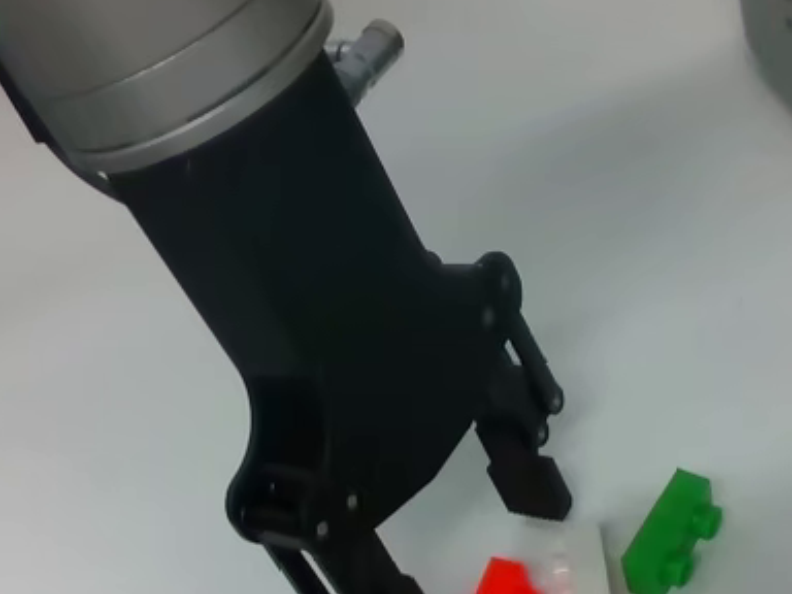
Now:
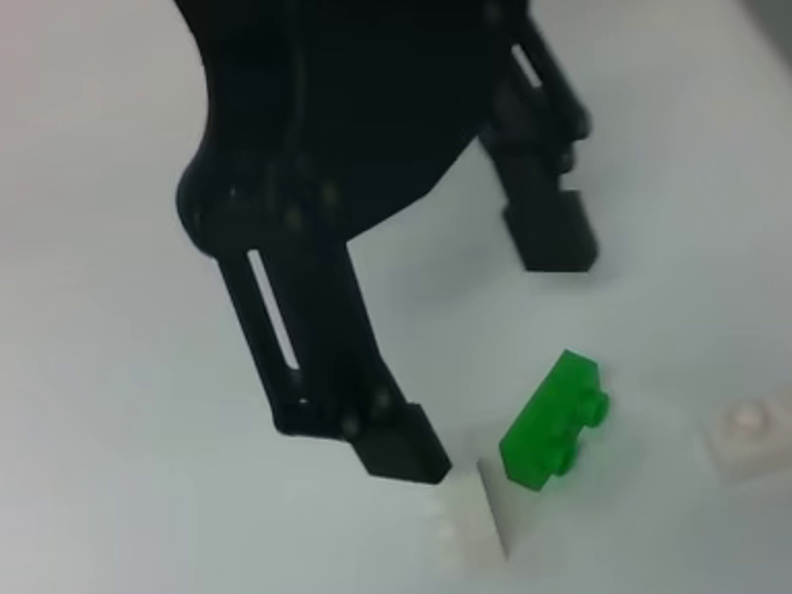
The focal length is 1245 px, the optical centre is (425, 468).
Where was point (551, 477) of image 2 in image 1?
[671, 589]
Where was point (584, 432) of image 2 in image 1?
[700, 543]
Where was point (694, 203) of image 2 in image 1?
[787, 321]
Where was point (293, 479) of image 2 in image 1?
hidden
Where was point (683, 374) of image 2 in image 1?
out of view
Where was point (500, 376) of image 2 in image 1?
[614, 492]
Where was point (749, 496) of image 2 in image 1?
out of view
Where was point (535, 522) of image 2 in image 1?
out of view
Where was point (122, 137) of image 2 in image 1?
hidden
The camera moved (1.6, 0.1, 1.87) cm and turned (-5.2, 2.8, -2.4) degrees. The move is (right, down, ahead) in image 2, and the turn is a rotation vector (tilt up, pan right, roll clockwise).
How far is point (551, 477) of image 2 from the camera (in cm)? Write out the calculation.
Match in image 1: (671, 589)
Lens distortion: small
With the camera's turn undone = (671, 589) rotated by (5.2, -2.8, 2.4) degrees = (604, 484)
Disparity in x = 604 - 551 = 53 px
Pixels from centre = 604 - 425 = 179 px
Depth = (focal length · move right - pixels from centre · move ahead) / disparity = (1245 · 1.6 - 179 · 1.87) / 53 = (1992 - 334.73) / 53 = 1657.27 / 53 = 31.3 cm
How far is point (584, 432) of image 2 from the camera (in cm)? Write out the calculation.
Match in image 1: (700, 543)
Lens distortion: small
With the camera's turn undone = (700, 543) rotated by (5.2, -2.8, 2.4) degrees = (635, 440)
Disparity in x = 635 - 584 = 51 px
Pixels from centre = 635 - 425 = 210 px
Depth = (focal length · move right - pixels from centre · move ahead) / disparity = (1245 · 1.6 - 210 · 1.87) / 51 = (1992 - 392.7) / 51 = 1599.3 / 51 = 31.4 cm
